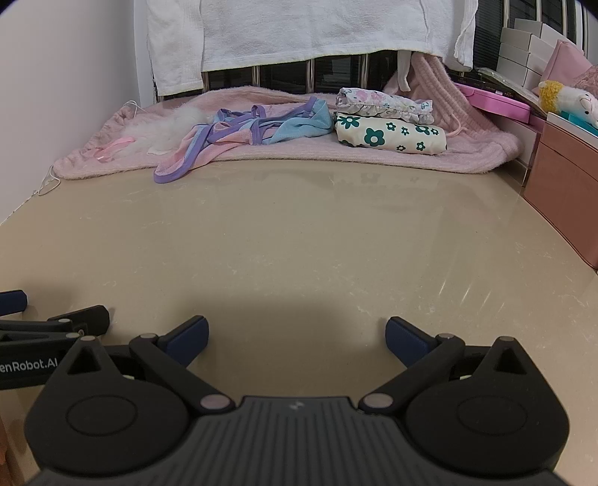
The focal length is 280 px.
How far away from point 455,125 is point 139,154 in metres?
0.580

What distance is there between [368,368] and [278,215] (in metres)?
0.166

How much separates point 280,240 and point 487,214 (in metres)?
0.247

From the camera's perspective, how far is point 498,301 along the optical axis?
17.5 centimetres

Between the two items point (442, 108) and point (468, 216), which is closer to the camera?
point (468, 216)

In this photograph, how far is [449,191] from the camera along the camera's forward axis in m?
0.315

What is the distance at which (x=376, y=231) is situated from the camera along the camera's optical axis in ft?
0.791

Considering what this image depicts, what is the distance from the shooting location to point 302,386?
134 mm

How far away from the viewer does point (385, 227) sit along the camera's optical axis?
0.247 metres

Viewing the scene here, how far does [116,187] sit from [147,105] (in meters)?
0.556

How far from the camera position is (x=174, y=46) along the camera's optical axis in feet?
1.464

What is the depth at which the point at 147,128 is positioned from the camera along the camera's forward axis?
0.441 metres

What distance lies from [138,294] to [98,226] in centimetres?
14.2

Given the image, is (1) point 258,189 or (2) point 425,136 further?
(2) point 425,136

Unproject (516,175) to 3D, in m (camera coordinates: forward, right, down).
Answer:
(0.374, 0.388, -0.143)

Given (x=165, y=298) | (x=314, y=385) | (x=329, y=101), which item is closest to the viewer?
(x=314, y=385)

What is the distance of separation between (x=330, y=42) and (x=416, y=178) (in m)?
0.361

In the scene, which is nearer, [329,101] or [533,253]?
[533,253]

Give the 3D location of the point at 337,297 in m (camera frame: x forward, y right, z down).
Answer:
(0.182, 0.025, 0.028)

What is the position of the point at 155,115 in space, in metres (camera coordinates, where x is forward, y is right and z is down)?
(0.491, -0.308, -0.299)

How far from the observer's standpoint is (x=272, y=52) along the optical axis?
0.488 meters

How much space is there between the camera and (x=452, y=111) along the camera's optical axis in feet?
1.439

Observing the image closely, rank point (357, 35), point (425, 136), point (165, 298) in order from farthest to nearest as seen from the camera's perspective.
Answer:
point (357, 35), point (425, 136), point (165, 298)
